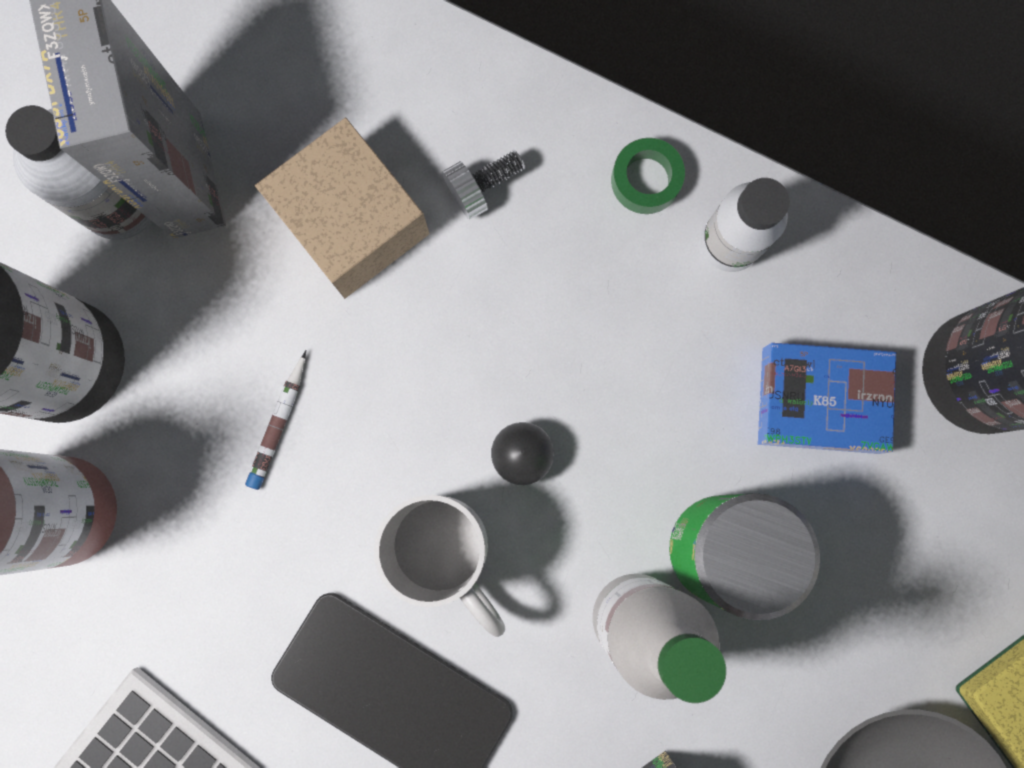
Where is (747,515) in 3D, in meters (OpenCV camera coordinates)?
(0.139, 0.078, 0.620)

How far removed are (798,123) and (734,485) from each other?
92.0 cm

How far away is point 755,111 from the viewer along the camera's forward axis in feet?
5.01

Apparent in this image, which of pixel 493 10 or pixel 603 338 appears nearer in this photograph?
pixel 603 338

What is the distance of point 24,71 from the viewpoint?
0.77m

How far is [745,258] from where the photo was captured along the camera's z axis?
708 millimetres

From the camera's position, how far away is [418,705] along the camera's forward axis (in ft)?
2.32

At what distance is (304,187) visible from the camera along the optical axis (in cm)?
69.9

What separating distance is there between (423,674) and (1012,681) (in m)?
0.39

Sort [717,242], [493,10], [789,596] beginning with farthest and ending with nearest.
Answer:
[493,10]
[717,242]
[789,596]

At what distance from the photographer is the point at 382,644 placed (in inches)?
28.00

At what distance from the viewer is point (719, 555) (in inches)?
24.32

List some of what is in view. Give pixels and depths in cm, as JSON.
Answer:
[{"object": "box", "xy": [126, 115], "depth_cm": 56.3}]

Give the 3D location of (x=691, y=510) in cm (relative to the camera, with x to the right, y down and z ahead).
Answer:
(11.9, 8.4, 69.9)

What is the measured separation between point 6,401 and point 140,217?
17.3 cm

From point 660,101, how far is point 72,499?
1.23 metres

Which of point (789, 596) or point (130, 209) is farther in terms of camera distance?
point (130, 209)

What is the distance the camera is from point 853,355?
0.71 meters
